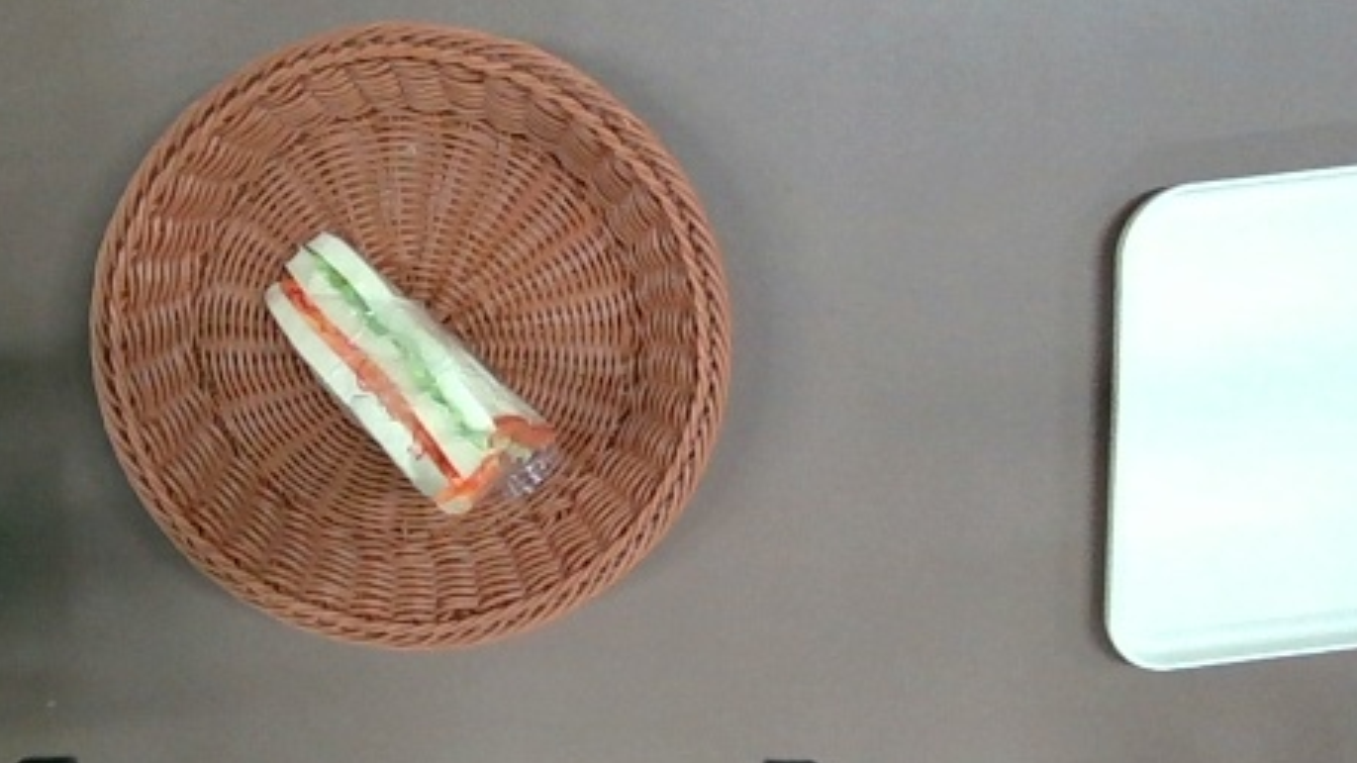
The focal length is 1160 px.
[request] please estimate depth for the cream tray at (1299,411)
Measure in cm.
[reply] 60.0cm.
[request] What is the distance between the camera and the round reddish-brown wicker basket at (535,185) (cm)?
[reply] 54.7cm.
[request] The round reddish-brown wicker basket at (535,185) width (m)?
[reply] 0.294m.
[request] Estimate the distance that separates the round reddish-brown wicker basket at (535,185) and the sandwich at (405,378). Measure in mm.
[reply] 124mm.
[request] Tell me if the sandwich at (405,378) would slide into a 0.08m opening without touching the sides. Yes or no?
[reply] Yes.
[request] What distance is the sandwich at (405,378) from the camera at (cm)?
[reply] 48.8cm.
